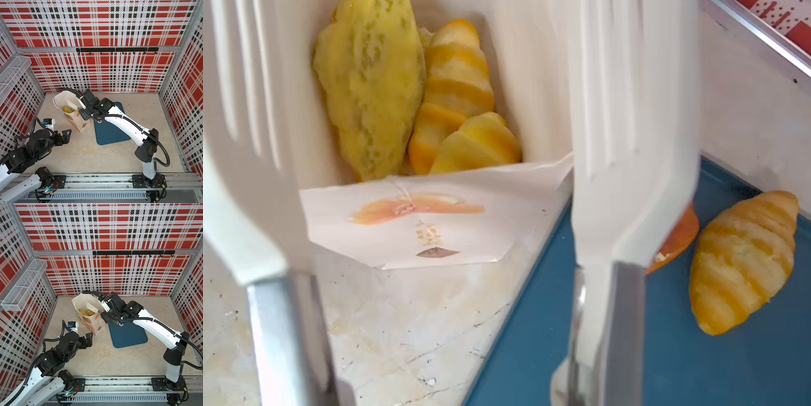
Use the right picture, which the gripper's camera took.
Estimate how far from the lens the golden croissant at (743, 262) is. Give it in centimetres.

That's 33.1 cm.

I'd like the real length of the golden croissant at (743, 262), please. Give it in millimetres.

I make the golden croissant at (743, 262) about 104 mm.

